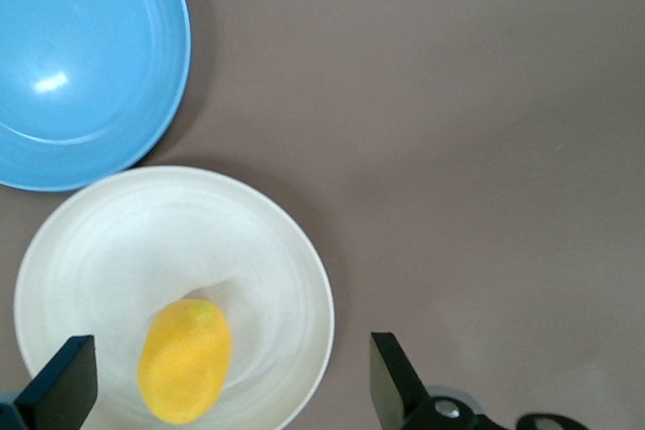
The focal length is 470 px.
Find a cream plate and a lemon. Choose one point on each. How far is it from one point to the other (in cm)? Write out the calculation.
Cream plate: at (106, 267), depth ~ 33.4 cm
Lemon: at (185, 360), depth ~ 28.5 cm
Offset across the image ~ 8.1 cm
Depth offset = 33.4 - 28.5 = 4.9 cm
Total distance = sqrt(offset across the image**2 + depth offset**2) = sqrt(8.1**2 + 4.9**2) = 9.5 cm
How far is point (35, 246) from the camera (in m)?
0.307
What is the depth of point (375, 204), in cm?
34.3
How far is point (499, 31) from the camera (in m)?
0.318
